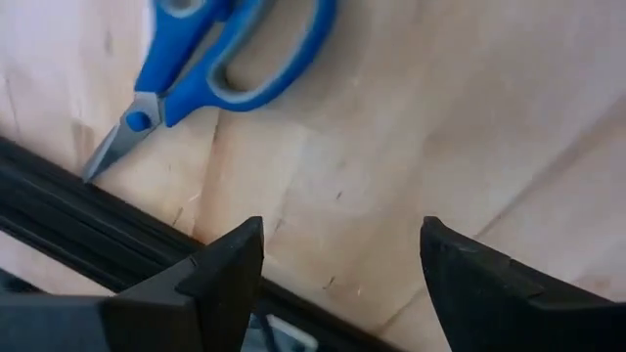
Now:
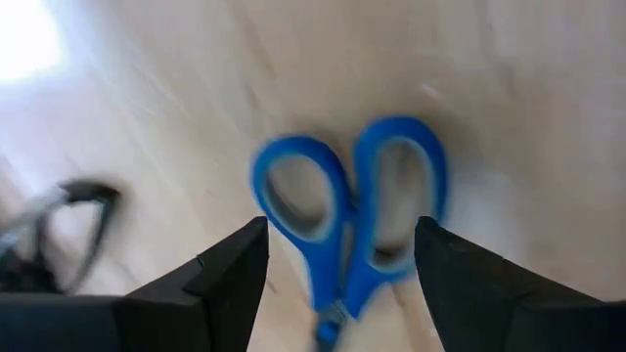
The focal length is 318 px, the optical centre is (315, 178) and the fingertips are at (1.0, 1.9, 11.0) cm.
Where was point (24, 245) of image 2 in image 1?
out of view
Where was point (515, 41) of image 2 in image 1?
out of view
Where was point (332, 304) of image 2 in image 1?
[154, 97]
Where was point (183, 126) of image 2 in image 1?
out of view
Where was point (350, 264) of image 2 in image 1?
[192, 68]
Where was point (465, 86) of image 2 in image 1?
out of view
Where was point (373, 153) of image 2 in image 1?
out of view
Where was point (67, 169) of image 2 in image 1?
out of view
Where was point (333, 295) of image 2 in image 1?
[160, 88]
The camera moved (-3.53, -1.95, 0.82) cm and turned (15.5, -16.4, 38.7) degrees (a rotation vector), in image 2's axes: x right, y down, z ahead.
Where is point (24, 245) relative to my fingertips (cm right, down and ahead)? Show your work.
In image 1: out of view, so can't triangulate
Estimated depth ≈ 19.8 cm
Right of the camera ≈ -18.3 cm
Down from the camera ≈ 4.2 cm
From the fingertips = (right, down, depth) - fingertips = (-18.3, 4.2, 19.8) - (1.0, 1.9, 11.0) = (-19.3, 2.3, 8.8) cm
Between the fingers? no
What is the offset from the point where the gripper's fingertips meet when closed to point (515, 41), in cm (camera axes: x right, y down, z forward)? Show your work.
In image 1: out of view, so can't triangulate
Estimated depth ≈ 9.9 cm
Right of the camera = (x - centre x) × depth / focal length = (515 - 315) × 9.9 / 318 = 6.2 cm
Down from the camera = (y - centre y) × depth / focal length = (41 - 178) × 9.9 / 318 = -4.3 cm
From the fingertips = (right, down, depth) - fingertips = (6.2, -4.3, 9.9) - (1.0, 1.9, 11.0) = (5.2, -6.2, -1.1) cm
Between the fingers? no
